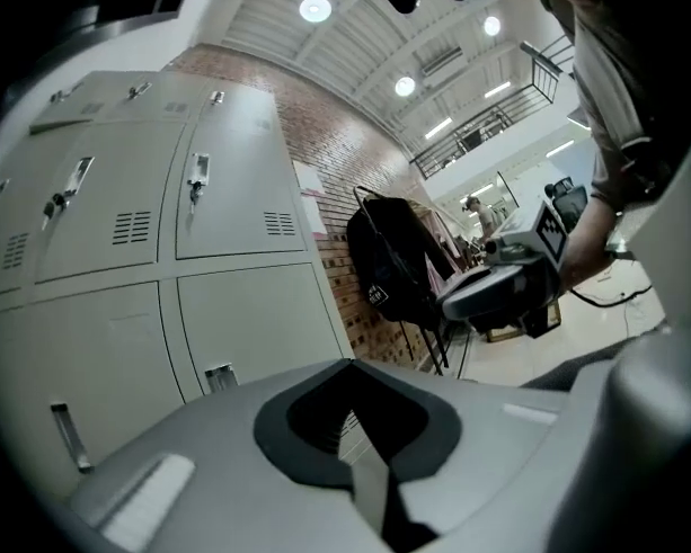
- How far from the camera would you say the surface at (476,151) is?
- 2769 millimetres
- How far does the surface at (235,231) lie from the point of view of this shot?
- 291 millimetres
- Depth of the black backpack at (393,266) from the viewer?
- 814 millimetres
